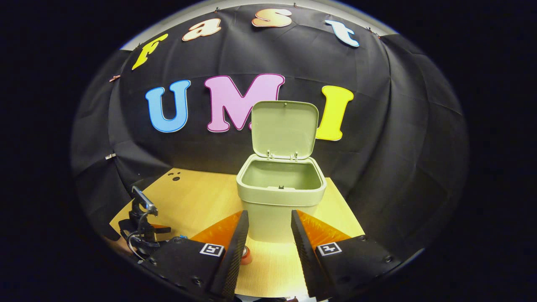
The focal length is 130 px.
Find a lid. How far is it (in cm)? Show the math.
Position in the image: (284, 118)
Edge pixels: (251, 128), (316, 131)
Size in pixels = √((316 − 251)² + (131 − 128)²) = 65 px
True size ≈ 19.1 cm
Depth = focal length × true size / size in pixels = 130 × 19.1 / 65 = 38.2 cm
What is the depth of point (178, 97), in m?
0.486
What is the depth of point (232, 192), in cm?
63.9
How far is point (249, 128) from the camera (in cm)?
59.5
